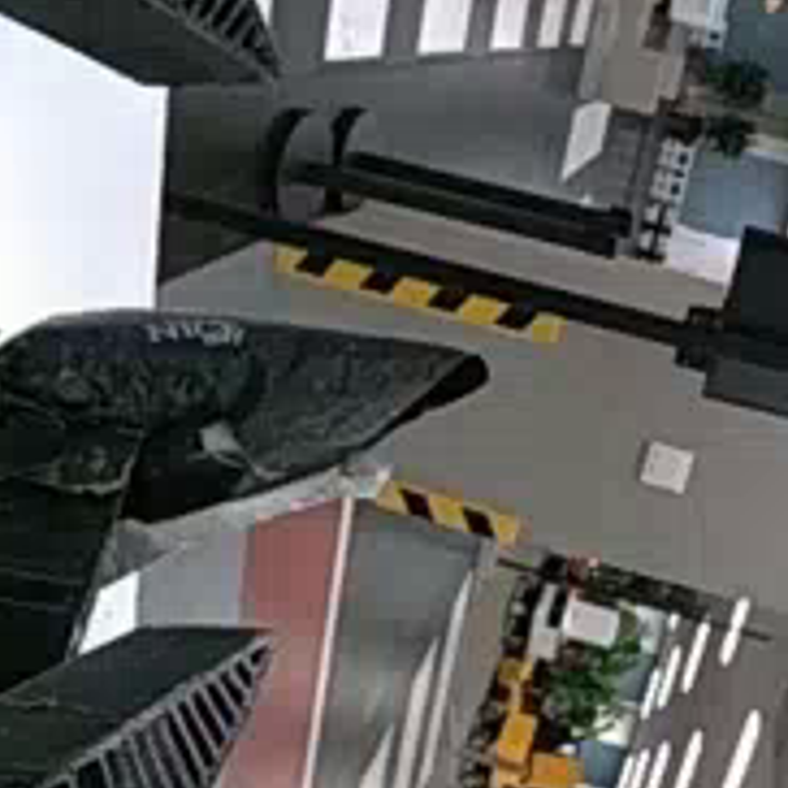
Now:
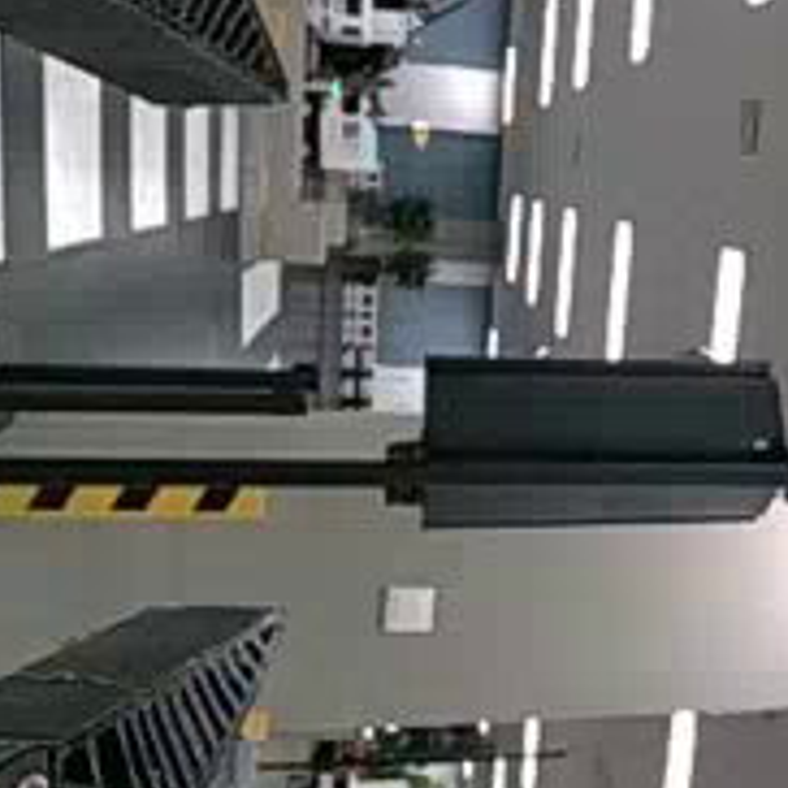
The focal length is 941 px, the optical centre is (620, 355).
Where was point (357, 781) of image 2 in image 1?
[575, 599]
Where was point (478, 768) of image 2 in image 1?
[683, 623]
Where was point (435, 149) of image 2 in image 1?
[783, 17]
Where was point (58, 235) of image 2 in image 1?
[427, 43]
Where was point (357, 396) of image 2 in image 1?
[652, 250]
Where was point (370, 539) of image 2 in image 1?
[647, 391]
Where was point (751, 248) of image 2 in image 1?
out of view
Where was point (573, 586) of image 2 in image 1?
out of view
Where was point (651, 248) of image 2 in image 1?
out of view
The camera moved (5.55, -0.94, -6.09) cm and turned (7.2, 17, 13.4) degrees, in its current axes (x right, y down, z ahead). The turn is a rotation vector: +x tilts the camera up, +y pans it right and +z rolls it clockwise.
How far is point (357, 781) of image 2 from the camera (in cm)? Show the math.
In image 1: (575, 599)
Lens distortion: small
Without the rotation = (575, 599) rotated by (-7.2, -17, -13.4) degrees = (357, 785)
Parallax in y = 785 − 781 = 4 px, too small to triangulate
Depth ≈ 829.5 cm
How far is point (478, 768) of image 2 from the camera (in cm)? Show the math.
In image 1: (683, 623)
Lens distortion: small
Without the rotation = (683, 623) rotated by (-7.2, -17, -13.4) degrees = (478, 771)
Parallax in y = 771 − 768 = 3 px, too small to triangulate
Depth ≈ 891.6 cm
